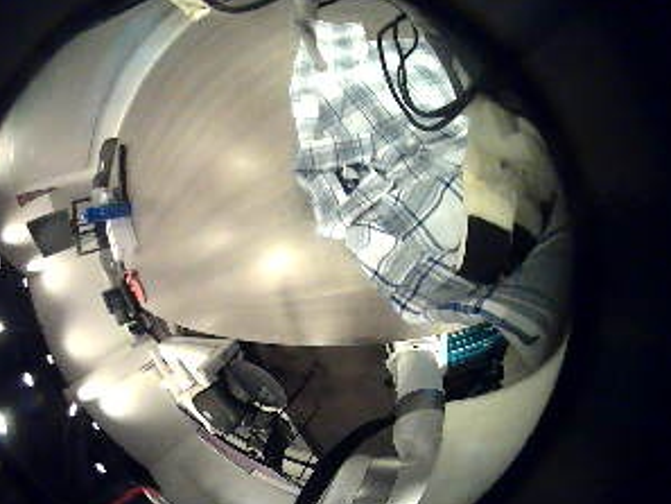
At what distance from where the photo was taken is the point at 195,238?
30.7 centimetres

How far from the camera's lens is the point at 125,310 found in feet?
4.738

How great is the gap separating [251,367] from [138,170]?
48.89 inches

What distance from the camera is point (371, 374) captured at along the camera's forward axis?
1250 mm

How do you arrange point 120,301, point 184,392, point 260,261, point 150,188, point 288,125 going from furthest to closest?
1. point 120,301
2. point 184,392
3. point 150,188
4. point 260,261
5. point 288,125

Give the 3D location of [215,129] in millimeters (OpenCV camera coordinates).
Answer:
(-209, -259, 241)

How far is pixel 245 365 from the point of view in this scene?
851 mm

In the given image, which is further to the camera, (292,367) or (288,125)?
(292,367)

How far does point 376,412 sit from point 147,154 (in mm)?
2487

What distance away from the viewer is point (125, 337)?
1.534 metres

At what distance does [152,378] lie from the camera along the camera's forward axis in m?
1.477

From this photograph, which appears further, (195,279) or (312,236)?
(195,279)

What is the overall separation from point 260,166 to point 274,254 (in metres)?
0.151

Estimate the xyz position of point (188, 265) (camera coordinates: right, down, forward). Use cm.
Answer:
(-38.1, 2.7, 33.3)

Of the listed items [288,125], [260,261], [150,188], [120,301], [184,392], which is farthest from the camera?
[120,301]

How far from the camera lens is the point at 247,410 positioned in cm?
89.5

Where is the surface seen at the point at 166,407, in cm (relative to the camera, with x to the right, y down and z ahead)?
(-304.6, 317.1, 125.6)

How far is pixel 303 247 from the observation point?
26.2cm

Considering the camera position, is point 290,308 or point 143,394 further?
point 143,394

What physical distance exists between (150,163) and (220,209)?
1.338 feet

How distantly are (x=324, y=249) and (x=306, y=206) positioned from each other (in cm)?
6.9

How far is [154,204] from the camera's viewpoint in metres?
0.321

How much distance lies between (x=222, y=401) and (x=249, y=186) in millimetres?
1484
